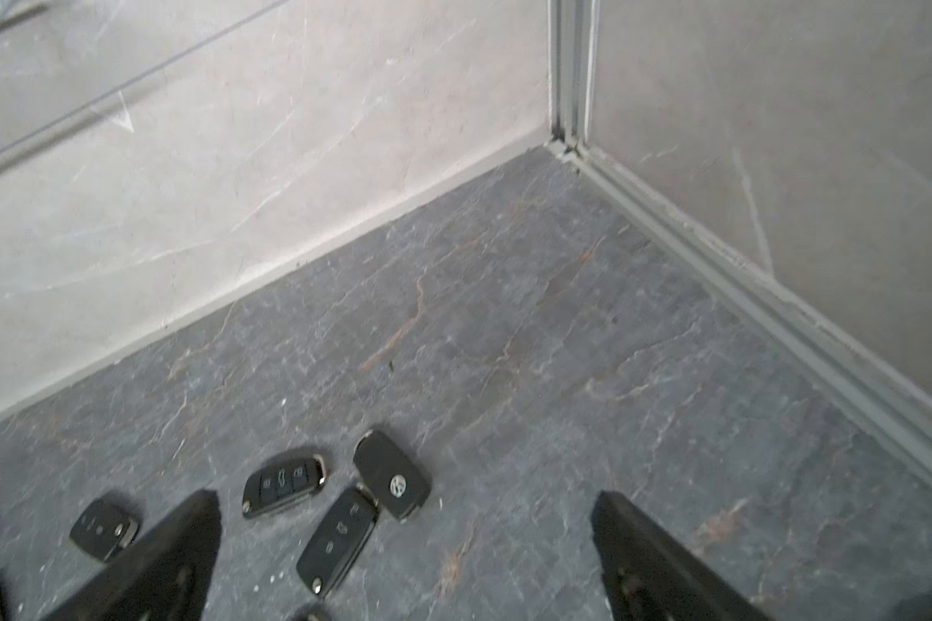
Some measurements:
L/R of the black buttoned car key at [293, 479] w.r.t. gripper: Left
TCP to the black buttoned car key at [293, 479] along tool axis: 15 cm
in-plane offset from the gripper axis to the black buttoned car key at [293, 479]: 10 cm to the left / 17 cm down
